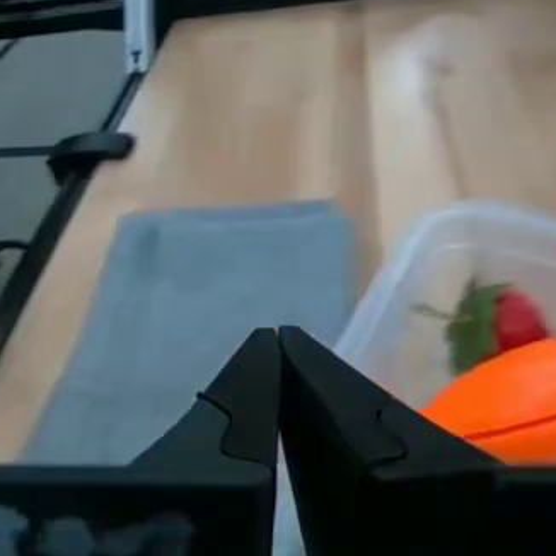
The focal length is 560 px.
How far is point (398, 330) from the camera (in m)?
0.236
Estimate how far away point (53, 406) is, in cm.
22.3
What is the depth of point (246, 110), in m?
0.387
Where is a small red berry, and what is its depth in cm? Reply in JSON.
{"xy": [497, 321], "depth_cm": 19.9}
